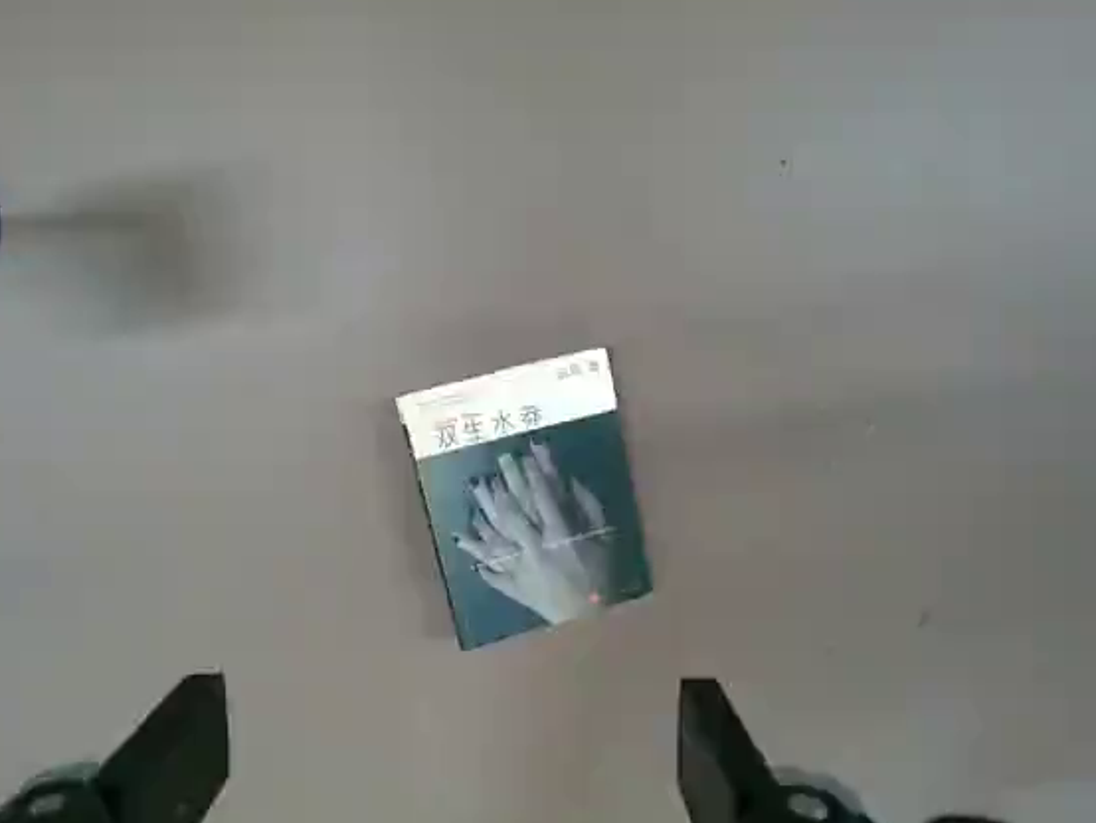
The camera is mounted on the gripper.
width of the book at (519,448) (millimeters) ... 164
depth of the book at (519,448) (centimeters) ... 59.8
